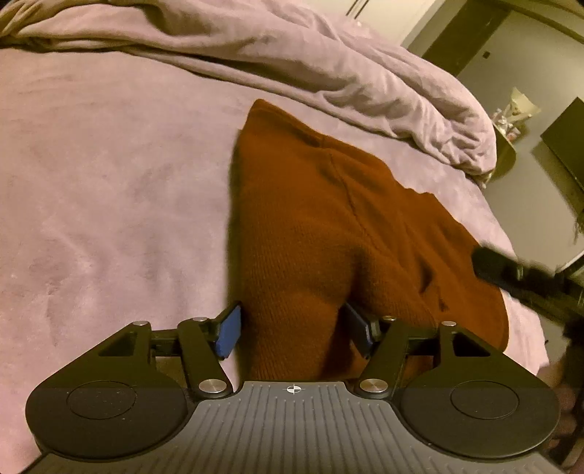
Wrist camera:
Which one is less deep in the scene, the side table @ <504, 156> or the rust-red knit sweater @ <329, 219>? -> rust-red knit sweater
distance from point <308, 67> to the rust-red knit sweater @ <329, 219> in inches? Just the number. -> 13.3
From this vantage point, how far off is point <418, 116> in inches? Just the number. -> 19.5
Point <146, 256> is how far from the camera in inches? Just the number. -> 6.5
